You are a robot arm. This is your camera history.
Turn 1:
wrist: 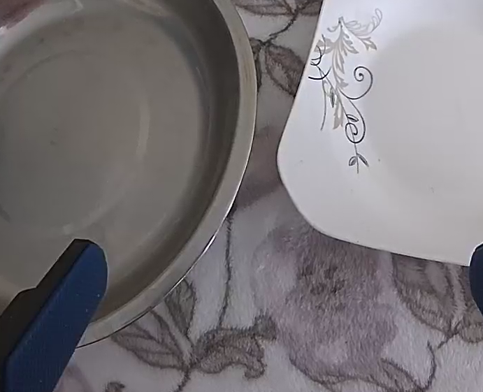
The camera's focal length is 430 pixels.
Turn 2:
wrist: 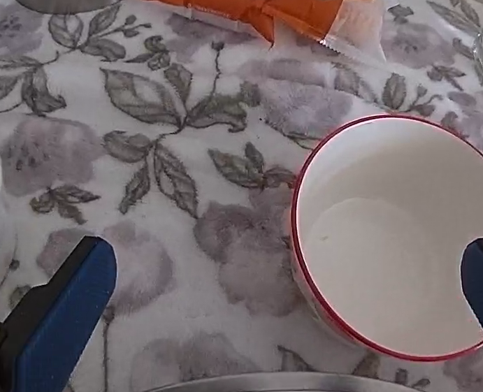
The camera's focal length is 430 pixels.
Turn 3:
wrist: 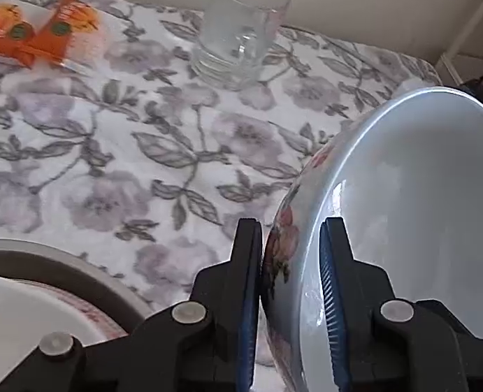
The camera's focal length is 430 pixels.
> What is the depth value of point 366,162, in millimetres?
150
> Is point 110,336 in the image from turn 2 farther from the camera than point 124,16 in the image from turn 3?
no
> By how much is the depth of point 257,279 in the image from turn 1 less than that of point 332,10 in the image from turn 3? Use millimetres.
384
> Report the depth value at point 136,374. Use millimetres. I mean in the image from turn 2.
183
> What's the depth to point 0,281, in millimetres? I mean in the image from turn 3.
175
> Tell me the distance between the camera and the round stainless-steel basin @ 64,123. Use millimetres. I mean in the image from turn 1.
229
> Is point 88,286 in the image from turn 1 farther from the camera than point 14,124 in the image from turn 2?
no
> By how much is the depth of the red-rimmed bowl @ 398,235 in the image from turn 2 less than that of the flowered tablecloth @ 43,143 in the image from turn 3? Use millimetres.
131
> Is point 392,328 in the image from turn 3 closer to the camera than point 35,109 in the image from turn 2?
yes
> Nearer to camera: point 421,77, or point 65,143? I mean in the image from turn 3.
point 65,143
